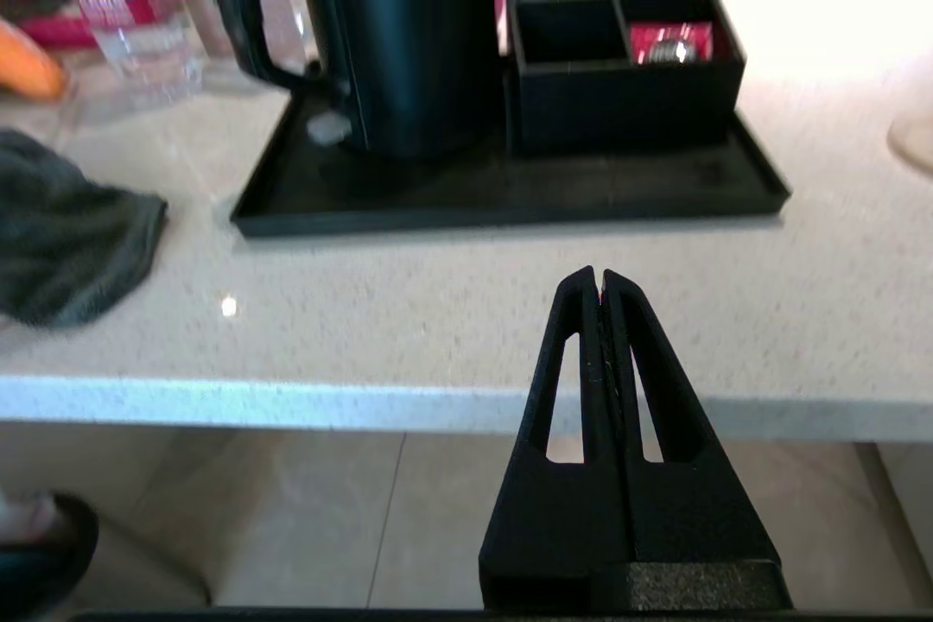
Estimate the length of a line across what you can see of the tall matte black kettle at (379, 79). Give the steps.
Actual size ≈ 16.1 cm
Edges: (262, 79), (500, 79)
Size in the image = 500 - 262 = 238 px
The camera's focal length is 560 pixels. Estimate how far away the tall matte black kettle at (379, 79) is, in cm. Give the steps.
Distance from the camera = focal length × actual size / size in the image = 560 × 16.1 / 238 = 37.9 cm
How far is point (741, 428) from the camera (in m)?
0.29
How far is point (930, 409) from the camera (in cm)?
27.9
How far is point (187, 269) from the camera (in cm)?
33.9
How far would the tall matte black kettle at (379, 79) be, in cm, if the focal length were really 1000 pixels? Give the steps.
Distance from the camera = focal length × actual size / size in the image = 1000 × 16.1 / 238 = 67.6 cm
